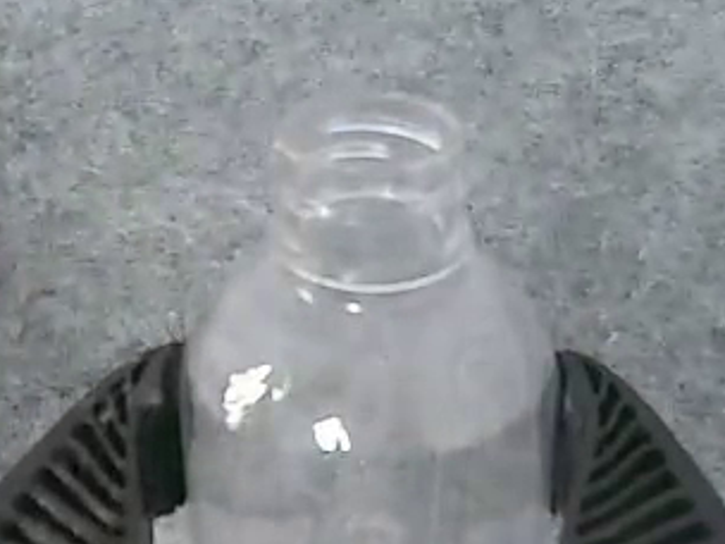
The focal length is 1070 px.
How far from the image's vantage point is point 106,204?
0.28m

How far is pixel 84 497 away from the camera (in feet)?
0.35

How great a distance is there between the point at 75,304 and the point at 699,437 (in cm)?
15.3

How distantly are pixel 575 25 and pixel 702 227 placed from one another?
6.8 centimetres

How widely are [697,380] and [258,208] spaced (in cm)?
11.6

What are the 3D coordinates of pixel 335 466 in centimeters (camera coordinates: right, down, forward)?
(-0.3, 2.3, 13.0)

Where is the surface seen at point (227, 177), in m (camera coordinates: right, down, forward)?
(-0.035, -0.025, 0.282)

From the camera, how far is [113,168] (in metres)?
0.29

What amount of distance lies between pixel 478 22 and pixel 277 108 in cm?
6.0

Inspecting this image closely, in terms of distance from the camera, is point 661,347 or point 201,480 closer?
point 201,480

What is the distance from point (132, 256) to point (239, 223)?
0.093 feet

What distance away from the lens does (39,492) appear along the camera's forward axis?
0.351 ft

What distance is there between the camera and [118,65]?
0.992 feet

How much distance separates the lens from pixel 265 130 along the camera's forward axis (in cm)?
28.7

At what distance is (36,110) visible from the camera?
0.30 m

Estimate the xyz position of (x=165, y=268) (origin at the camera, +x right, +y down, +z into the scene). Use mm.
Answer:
(-49, -1, 274)

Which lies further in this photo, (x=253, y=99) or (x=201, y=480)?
(x=253, y=99)

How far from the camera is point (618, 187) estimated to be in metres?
0.27

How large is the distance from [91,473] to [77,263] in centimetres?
17.3

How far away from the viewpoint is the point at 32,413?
0.859 ft
